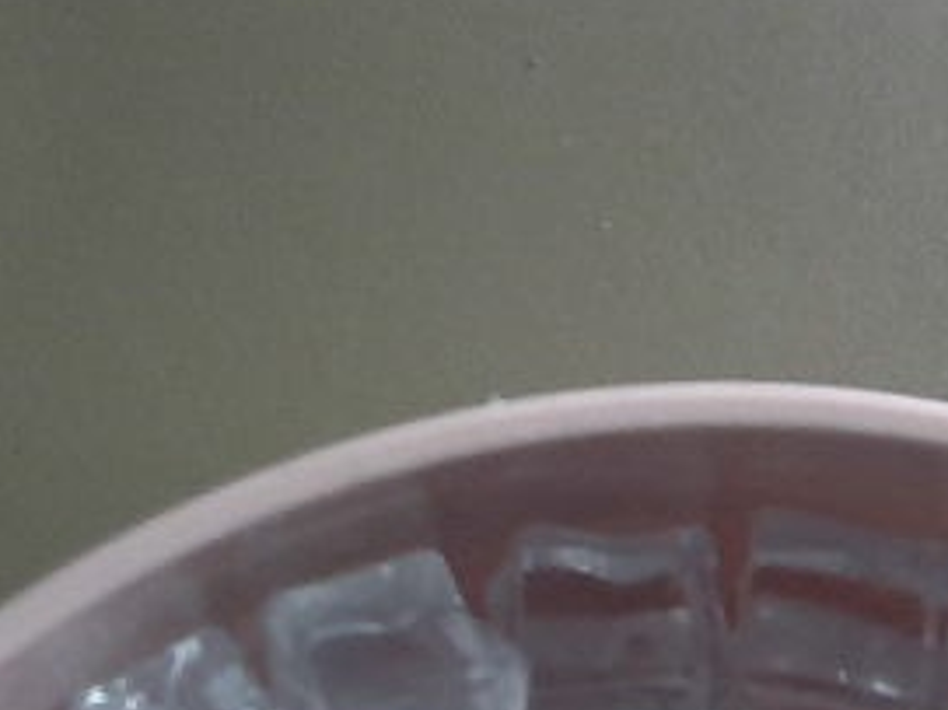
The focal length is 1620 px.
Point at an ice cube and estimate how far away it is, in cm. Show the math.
Location: (830, 659)
Edges: (740, 617), (937, 651)
Apparent span = sqrt((937 - 740)^2 + (651 - 617)^2) = 200 px
Actual span: about 2.2 cm
Depth = focal length * actual span / apparent span = 1620 * 2.2 / 200 = 17.8 cm
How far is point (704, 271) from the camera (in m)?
0.23
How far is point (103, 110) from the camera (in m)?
0.22
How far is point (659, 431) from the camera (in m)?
0.13
